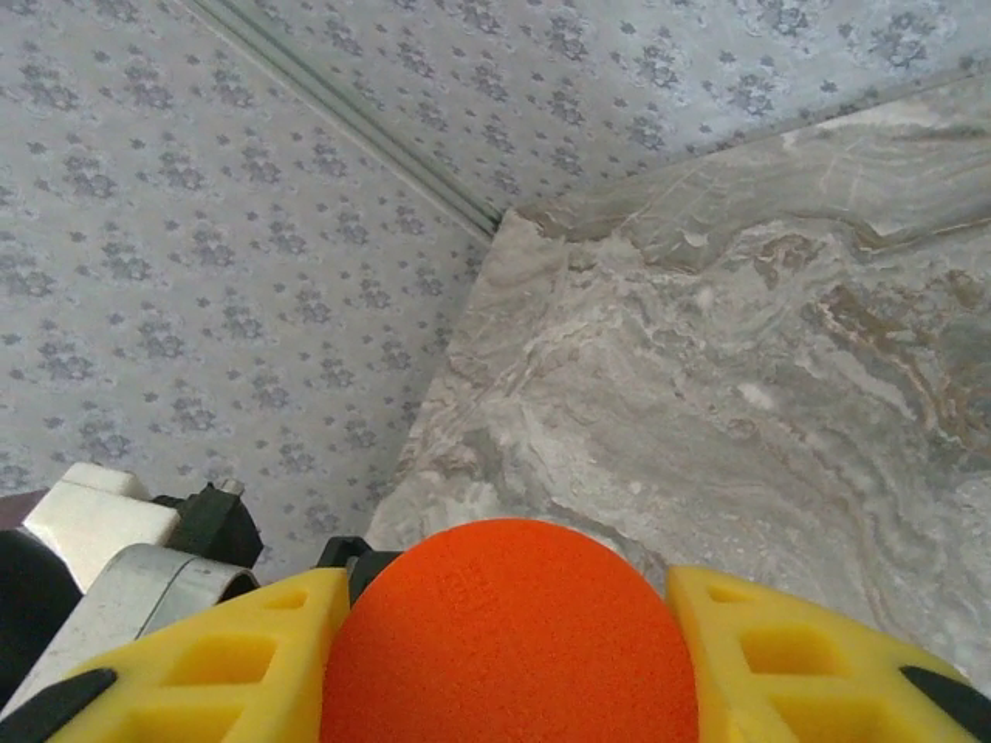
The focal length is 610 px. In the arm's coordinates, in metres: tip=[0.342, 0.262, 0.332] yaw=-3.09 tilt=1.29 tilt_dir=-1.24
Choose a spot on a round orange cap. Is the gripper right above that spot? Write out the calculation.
Round orange cap: pixel (508, 633)
Where the gripper would land: (504, 601)
Gap right in the image ≈ 0.010 m
Gap up in the image ≈ -0.010 m
Image right, in the arm's axes = (cos(yaw), sin(yaw)) = (cos(-3.09), sin(-3.09)) = (-0.999, -0.052)
Image up, in the arm's axes = (-sin(yaw), cos(yaw)) = (0.052, -0.999)
Move = gap right · image right + gap up · image up = 0.010 · (-0.999, -0.052) + (-0.010) · (0.052, -0.999) = (-0.011, 0.009) m
Goal = tip + move = (0.342, 0.262) + (-0.011, 0.009) = (0.331, 0.271) m
Length of the move = √((-0.011)² + 0.009²) = 0.014 m
Lined up (within 0.02 m)? 0.014 < 0.02, so yes
